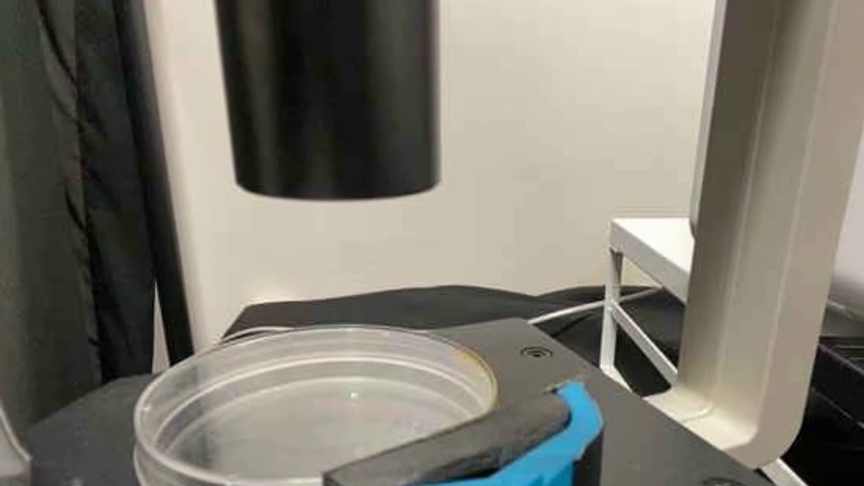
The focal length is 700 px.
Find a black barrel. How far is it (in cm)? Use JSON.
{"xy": [326, 35], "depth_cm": 12.9}
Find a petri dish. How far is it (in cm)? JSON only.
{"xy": [226, 477], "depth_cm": 14.7}
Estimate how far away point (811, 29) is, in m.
0.188
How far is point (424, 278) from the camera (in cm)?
92.6
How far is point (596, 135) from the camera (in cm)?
89.7
